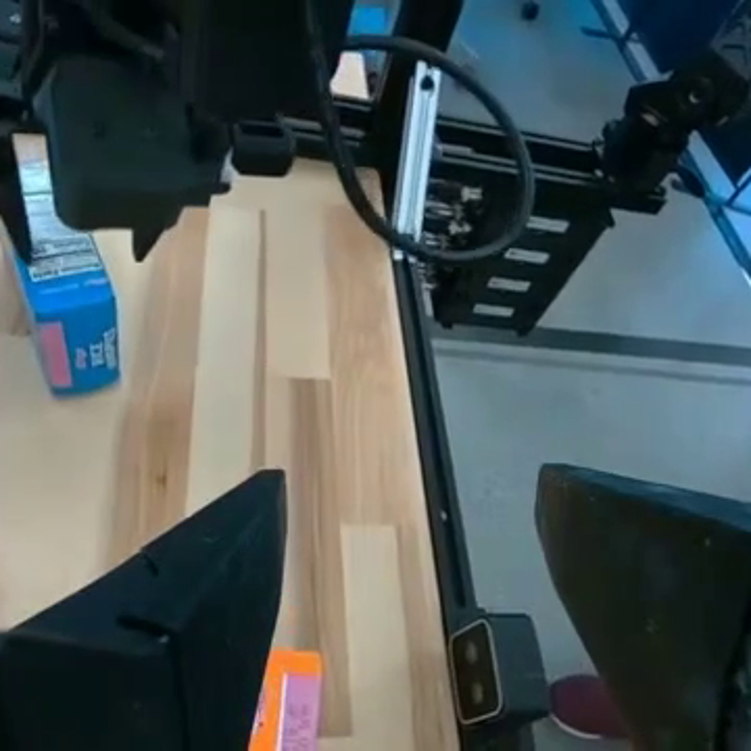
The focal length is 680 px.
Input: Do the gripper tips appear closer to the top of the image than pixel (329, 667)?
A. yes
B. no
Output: A. yes
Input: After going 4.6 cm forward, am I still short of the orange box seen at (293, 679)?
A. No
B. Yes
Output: B. Yes
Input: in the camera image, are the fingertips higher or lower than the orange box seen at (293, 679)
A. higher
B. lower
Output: A. higher
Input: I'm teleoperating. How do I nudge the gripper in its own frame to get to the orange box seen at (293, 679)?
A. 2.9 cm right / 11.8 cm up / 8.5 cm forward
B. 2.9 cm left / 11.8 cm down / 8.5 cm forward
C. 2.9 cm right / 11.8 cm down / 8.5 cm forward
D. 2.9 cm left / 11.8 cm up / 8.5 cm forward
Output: B. 2.9 cm left / 11.8 cm down / 8.5 cm forward
